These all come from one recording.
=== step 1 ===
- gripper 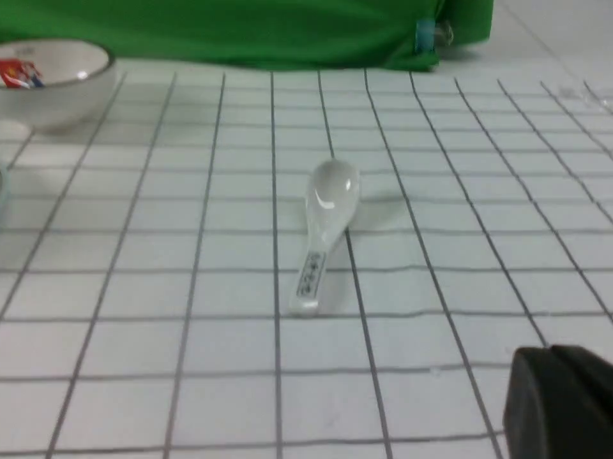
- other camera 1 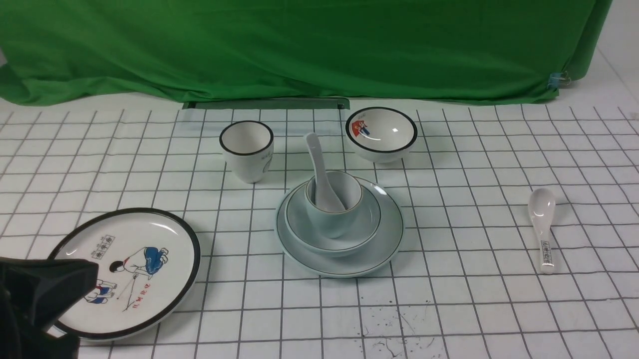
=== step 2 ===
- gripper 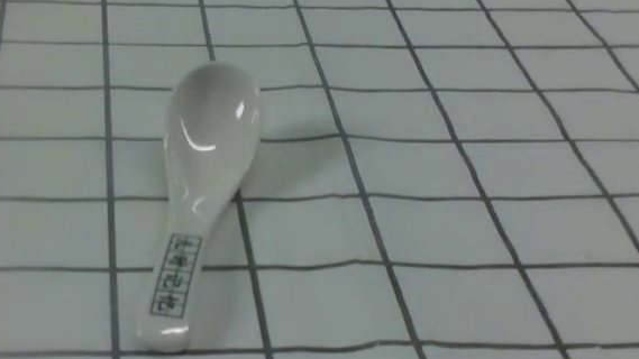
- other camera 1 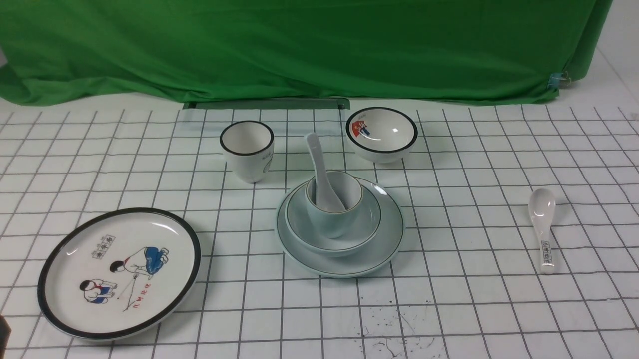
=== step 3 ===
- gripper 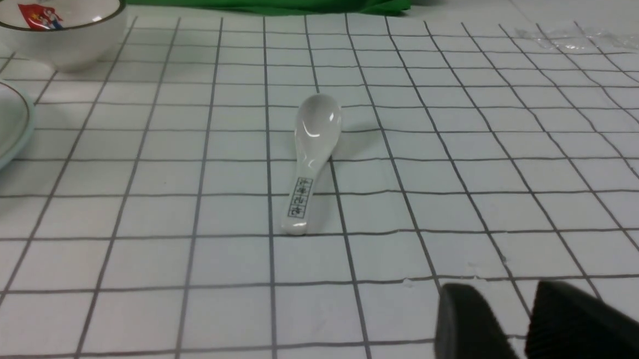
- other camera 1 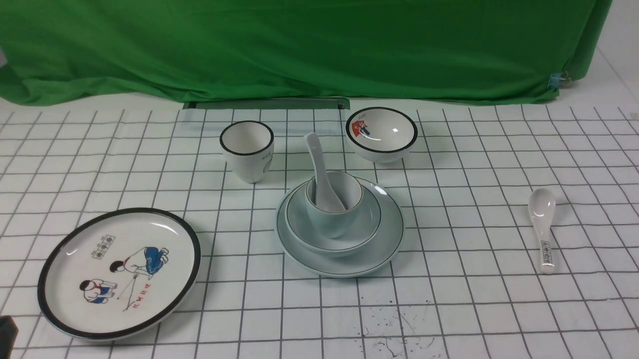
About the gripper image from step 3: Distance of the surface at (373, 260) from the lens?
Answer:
roughly 30.7 cm
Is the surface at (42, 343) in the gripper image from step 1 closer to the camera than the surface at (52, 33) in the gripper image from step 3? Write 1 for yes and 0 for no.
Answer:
1
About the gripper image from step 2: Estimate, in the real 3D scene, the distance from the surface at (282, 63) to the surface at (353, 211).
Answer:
roughly 11.4 cm
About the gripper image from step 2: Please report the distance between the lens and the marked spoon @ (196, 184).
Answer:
roughly 37.2 cm
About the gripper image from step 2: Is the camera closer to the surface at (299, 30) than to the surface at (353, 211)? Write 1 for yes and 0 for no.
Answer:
0
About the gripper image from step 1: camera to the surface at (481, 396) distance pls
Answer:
roughly 28.1 cm
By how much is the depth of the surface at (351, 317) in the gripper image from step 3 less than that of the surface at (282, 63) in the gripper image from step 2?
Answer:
20.3 cm
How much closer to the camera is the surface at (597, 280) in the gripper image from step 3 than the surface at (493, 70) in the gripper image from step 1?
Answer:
35.1 cm
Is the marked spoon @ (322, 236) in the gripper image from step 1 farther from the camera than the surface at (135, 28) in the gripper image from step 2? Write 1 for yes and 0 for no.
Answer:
0
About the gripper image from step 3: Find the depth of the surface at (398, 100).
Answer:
roughly 46.6 cm
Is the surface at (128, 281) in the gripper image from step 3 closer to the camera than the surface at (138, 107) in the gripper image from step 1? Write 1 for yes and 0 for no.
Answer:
1
